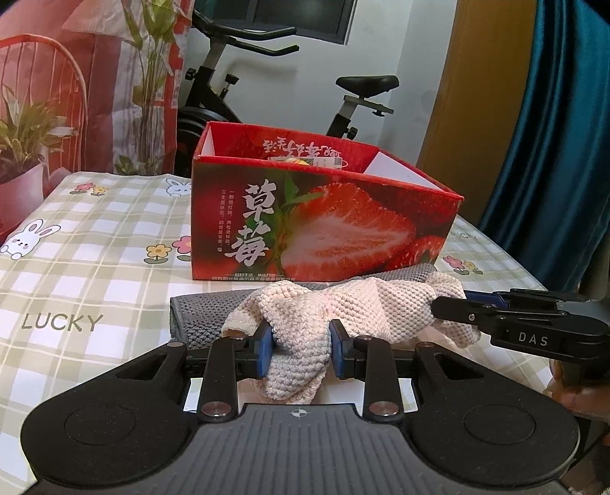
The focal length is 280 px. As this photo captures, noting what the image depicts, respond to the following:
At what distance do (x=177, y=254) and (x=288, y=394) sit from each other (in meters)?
0.24

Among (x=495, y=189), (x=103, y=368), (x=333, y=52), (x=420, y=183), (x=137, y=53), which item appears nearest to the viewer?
(x=103, y=368)

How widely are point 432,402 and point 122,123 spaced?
33.62 inches

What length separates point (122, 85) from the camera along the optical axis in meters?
0.54

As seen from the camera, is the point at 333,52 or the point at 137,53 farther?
the point at 333,52

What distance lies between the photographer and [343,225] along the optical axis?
11.29 inches

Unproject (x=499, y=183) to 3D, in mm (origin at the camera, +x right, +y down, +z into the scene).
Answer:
(694, -257, 791)

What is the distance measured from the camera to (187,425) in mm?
51

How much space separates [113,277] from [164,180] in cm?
29.9

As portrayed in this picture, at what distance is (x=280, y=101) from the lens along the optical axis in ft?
4.07

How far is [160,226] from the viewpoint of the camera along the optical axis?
356 mm

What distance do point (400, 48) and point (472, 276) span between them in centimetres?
127.1

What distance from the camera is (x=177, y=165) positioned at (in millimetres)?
1098

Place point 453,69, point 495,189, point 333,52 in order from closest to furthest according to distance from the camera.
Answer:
1. point 453,69
2. point 495,189
3. point 333,52

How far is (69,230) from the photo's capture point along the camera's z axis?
297 mm

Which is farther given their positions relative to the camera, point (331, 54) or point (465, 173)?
point (331, 54)

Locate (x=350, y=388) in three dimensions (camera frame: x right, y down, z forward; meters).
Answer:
(0.041, 0.105, 0.207)

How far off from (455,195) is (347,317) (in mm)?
239

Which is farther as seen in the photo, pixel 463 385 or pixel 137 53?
pixel 137 53

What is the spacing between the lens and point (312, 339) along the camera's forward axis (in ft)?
0.42

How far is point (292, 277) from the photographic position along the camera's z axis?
311 mm

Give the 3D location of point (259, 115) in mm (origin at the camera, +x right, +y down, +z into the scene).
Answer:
(-200, -698, 1274)

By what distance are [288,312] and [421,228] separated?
0.787 ft
